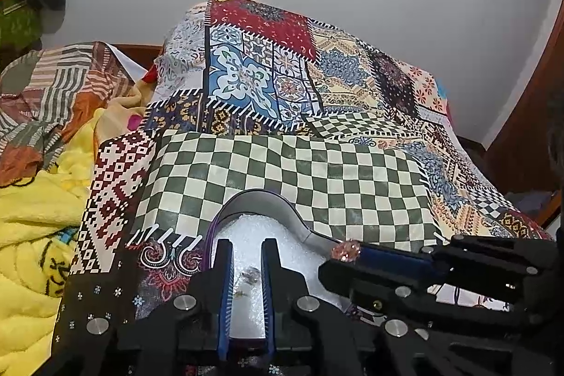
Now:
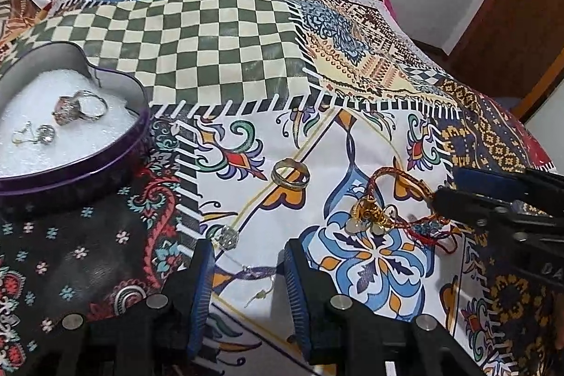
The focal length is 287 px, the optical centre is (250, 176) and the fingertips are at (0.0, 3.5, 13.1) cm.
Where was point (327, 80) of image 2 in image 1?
[446, 241]
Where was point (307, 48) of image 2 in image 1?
[433, 210]
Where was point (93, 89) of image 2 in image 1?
[296, 242]
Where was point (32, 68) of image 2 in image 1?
[237, 208]
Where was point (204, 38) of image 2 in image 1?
[365, 196]
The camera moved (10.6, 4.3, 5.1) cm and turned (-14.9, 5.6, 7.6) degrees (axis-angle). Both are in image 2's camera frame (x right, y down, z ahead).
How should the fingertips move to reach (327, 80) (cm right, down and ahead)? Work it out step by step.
Same point in image 1: (446, 241)
Lens distortion: too large to triangulate
Depth ≈ 17.9 cm
Right of the camera ≈ 5.1 cm
Down from the camera ≈ -6.4 cm
From the fingertips = (right, down, depth) - fingertips = (5.1, -6.4, 17.9) - (0.0, 3.5, 13.1) = (5.1, -9.9, 4.8) cm
If I closed now, would that point be between the fingertips? no
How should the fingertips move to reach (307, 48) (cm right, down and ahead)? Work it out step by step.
Same point in image 1: (433, 210)
Lens distortion: too large to triangulate
Depth ≈ 19.2 cm
Right of the camera ≈ 4.2 cm
Down from the camera ≈ -9.4 cm
From the fingertips = (right, down, depth) - fingertips = (4.2, -9.4, 19.2) - (0.0, 3.5, 13.1) = (4.2, -12.9, 6.1) cm
If I closed now, would that point be between the fingertips? no
